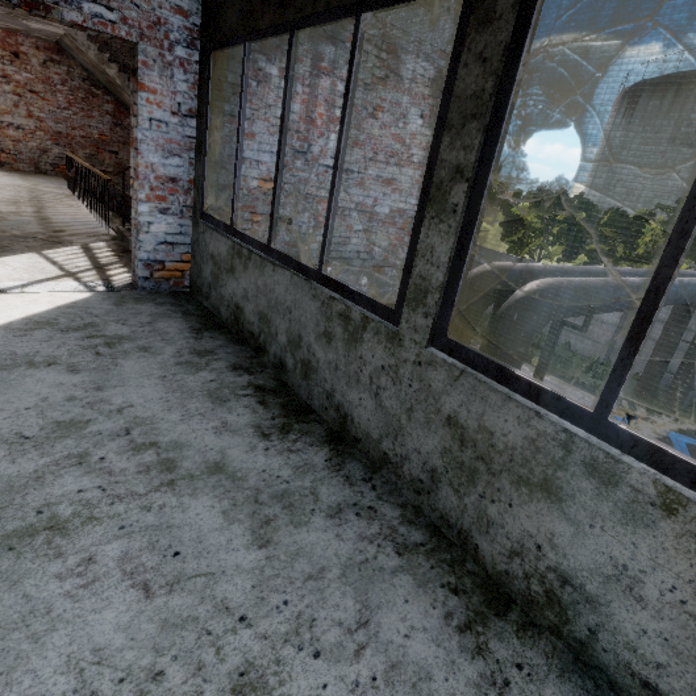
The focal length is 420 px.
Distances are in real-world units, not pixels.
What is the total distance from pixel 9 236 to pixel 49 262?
129cm

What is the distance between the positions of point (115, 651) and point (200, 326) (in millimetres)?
2774

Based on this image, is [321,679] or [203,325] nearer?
[321,679]

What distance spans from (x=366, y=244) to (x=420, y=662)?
5123 mm

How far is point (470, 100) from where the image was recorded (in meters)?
1.68

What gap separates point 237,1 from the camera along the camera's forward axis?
316 cm

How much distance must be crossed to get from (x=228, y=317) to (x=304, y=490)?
2.19 m

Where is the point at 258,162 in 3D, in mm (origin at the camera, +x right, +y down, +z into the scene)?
(-974, -2036, 4561)

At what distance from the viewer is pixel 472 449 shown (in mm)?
1855

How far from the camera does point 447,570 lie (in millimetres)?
1850

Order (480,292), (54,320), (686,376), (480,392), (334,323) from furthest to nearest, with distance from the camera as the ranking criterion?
(686,376), (480,292), (54,320), (334,323), (480,392)

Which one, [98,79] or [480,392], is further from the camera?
[98,79]

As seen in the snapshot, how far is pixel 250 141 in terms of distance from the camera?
4.42m

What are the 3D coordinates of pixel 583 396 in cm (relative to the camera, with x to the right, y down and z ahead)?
(900, 183, 1594)

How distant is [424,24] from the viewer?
504 centimetres

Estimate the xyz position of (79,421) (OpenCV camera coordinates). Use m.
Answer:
(-1.46, 0.40, 2.34)

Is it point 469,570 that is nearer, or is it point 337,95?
point 469,570

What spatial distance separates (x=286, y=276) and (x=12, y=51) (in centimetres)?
1256

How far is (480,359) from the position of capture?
1.80 m

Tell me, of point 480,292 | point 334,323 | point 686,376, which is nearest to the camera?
point 334,323

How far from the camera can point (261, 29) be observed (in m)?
2.94

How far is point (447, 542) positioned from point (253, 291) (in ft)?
7.69

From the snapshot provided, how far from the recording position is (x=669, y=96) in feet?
218
